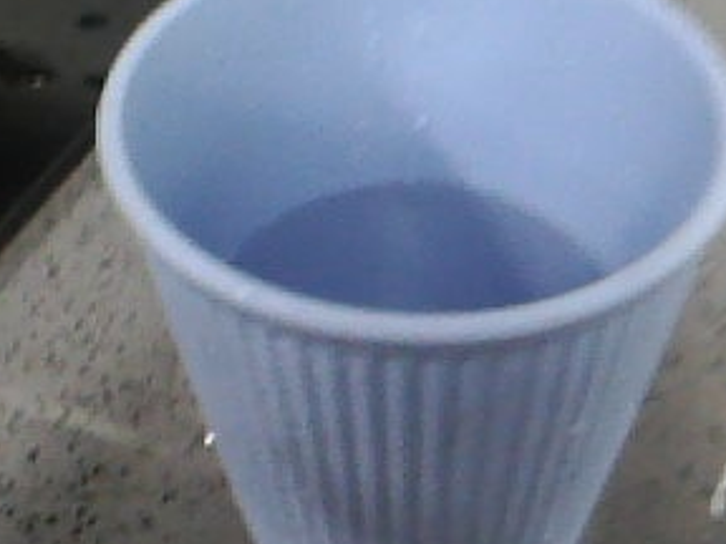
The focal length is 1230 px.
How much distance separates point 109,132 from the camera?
0.152 metres

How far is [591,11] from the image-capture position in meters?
0.180

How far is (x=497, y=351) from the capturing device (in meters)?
0.135

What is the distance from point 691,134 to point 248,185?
0.228ft

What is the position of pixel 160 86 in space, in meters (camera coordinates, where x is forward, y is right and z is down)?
(0.169, -0.028, -0.026)

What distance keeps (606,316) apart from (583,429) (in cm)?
2.8

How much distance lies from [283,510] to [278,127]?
0.194 feet

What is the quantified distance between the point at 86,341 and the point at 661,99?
142mm

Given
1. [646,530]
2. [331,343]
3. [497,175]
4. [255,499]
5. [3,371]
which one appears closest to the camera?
[331,343]

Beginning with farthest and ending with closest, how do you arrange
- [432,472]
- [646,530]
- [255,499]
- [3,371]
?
[3,371]
[646,530]
[255,499]
[432,472]

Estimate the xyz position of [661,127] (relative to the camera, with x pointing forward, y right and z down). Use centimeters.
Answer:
(17.3, 4.2, -2.0)

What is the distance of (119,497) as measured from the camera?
238 mm

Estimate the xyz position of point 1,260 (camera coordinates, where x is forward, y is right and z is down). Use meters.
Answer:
(0.282, -0.082, -0.003)

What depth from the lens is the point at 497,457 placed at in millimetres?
155

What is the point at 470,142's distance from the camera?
0.203 m

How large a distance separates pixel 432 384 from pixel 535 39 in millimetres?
71

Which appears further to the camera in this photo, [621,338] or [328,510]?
[328,510]

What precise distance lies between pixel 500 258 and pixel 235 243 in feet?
0.152

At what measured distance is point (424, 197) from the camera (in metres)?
0.210

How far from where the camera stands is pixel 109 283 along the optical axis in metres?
0.277

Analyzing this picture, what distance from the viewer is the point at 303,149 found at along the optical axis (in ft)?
0.656

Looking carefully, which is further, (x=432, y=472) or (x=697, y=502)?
(x=697, y=502)

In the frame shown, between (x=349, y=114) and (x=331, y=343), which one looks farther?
(x=349, y=114)
